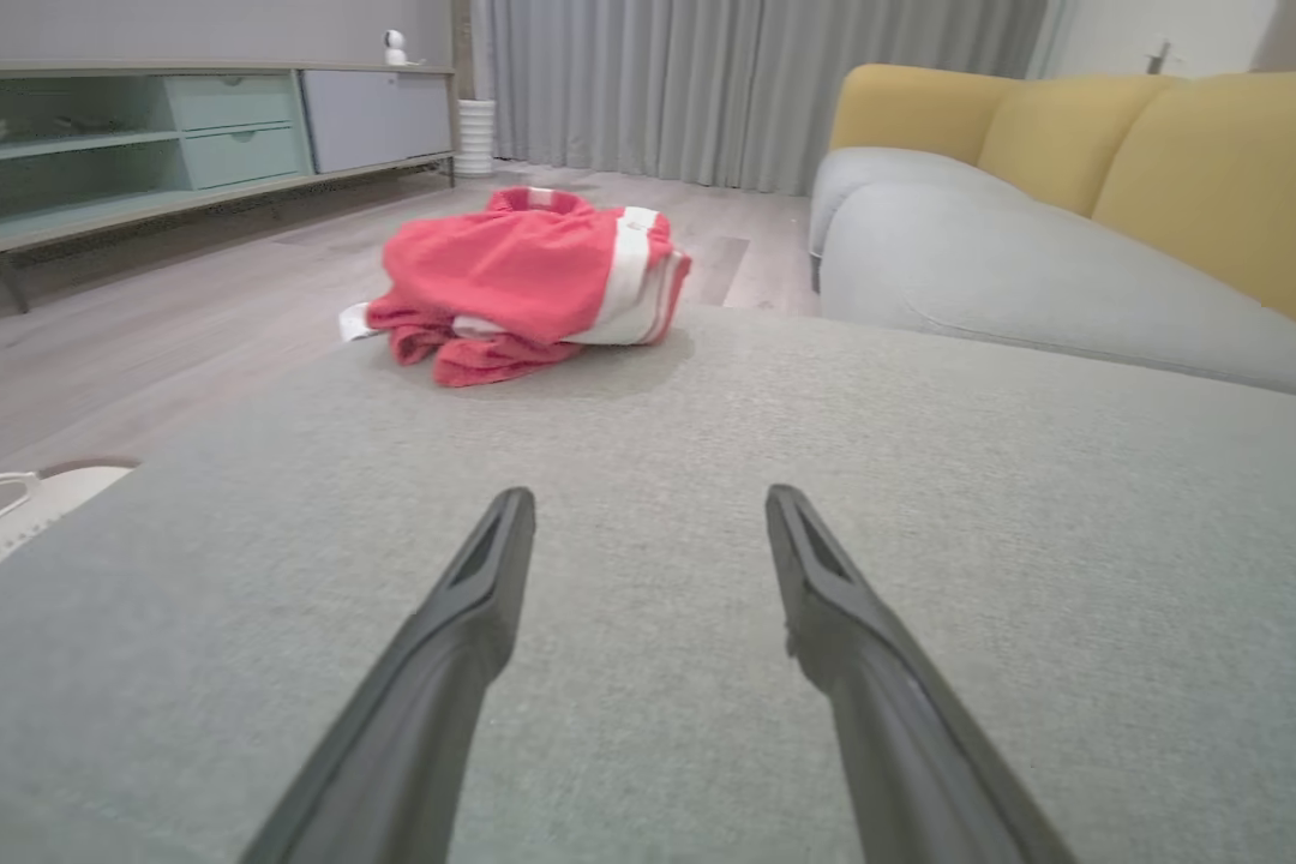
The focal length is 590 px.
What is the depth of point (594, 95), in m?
3.52
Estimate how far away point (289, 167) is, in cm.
191.1
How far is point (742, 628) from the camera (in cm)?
20.5
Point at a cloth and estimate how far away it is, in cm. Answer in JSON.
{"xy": [537, 277], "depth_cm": 32.4}
